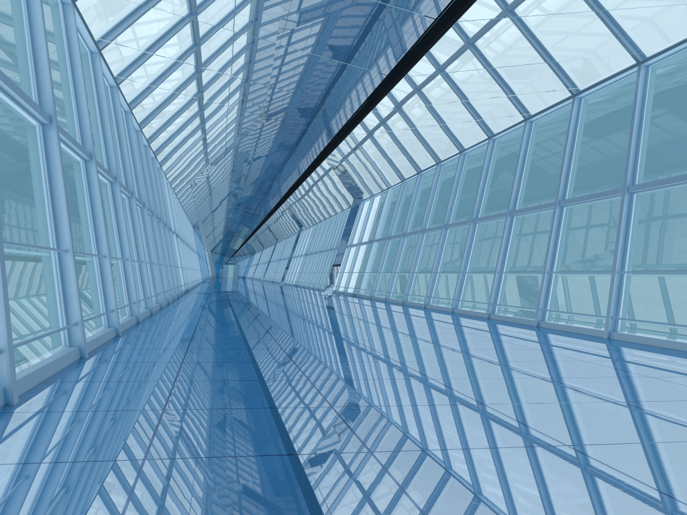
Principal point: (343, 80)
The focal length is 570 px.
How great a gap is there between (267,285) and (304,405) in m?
38.2

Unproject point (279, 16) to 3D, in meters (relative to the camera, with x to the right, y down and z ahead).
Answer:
(-0.82, -0.82, 7.25)

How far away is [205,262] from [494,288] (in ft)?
46.1

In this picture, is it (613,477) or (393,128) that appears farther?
(393,128)

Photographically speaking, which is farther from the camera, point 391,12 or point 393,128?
point 393,128

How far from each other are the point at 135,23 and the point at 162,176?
13.8m

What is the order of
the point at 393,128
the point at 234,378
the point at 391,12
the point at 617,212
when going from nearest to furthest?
the point at 234,378 < the point at 391,12 < the point at 393,128 < the point at 617,212

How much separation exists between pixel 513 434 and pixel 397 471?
943 mm

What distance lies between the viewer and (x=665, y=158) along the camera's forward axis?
145ft

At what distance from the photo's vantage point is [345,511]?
1.97 meters

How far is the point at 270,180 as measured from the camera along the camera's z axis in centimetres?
1869

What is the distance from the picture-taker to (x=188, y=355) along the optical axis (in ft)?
18.2

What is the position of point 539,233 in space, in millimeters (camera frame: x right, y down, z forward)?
(12561, 9763, 36360)

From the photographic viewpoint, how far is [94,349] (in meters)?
5.79

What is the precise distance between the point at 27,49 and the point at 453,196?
151ft

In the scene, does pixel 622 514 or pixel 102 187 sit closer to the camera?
pixel 622 514

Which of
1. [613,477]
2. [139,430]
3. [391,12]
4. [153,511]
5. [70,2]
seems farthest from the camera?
[70,2]

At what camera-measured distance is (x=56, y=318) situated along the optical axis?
17.0 metres

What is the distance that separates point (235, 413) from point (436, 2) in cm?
426

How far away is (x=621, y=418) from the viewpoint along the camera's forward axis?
135 inches

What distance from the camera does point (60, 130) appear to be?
6.23 metres

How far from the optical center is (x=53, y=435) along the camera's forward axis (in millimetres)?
2776

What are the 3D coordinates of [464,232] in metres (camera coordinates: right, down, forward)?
(7.29, 9.14, 34.18)
